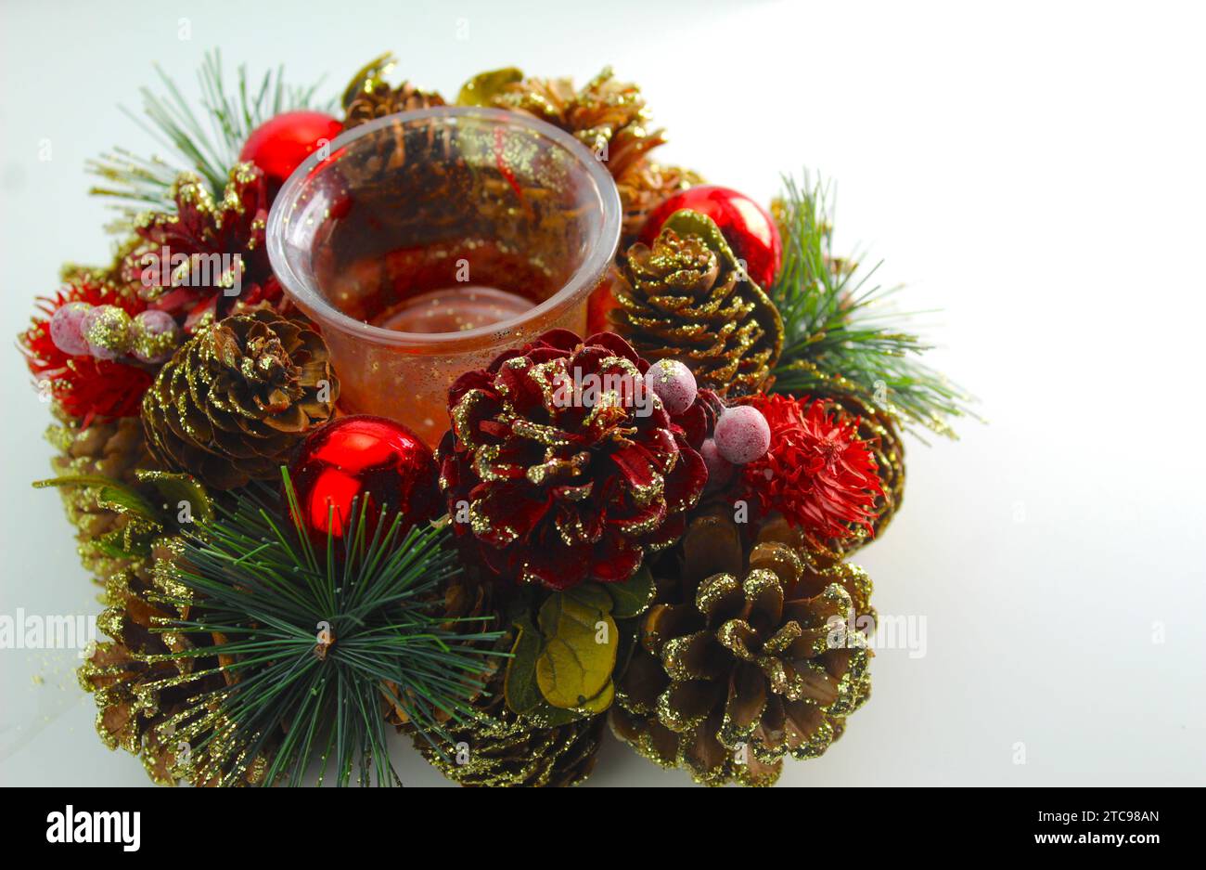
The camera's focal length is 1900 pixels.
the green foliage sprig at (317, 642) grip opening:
6.5 centimetres
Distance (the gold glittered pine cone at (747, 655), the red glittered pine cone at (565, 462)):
5.4 centimetres
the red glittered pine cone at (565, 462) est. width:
5.0 centimetres
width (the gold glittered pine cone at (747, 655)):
5.1 centimetres
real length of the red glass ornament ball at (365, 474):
2.9 centimetres
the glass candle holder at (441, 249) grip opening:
7.3 centimetres
